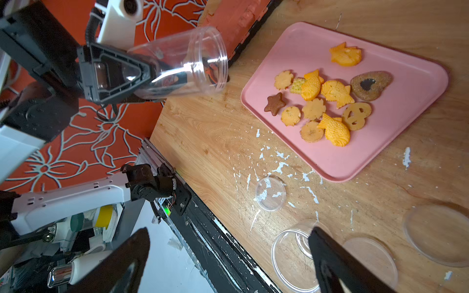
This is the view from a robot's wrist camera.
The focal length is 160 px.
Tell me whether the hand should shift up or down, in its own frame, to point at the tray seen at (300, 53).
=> It's up in the gripper's frame.
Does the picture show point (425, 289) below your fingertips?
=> Yes.
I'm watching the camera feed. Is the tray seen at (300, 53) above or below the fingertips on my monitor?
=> The tray seen at (300, 53) appears above the fingertips in the picture.
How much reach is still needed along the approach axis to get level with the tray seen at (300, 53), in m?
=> 0.364 meters ahead.
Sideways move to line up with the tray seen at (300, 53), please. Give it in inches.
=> About 6.3 inches right.
